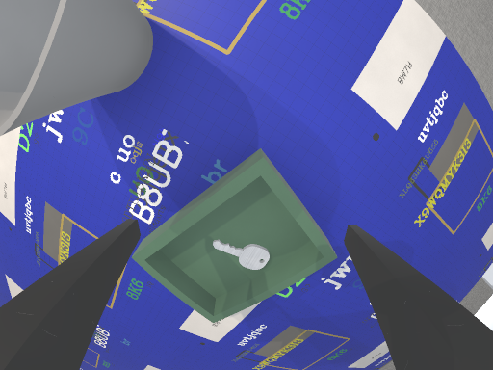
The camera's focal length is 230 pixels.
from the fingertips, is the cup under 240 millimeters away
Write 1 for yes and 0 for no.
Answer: 1
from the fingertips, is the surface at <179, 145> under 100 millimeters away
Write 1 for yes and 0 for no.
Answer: 1
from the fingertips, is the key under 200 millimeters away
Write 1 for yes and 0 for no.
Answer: 1
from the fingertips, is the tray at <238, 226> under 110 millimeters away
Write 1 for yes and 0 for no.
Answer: 1
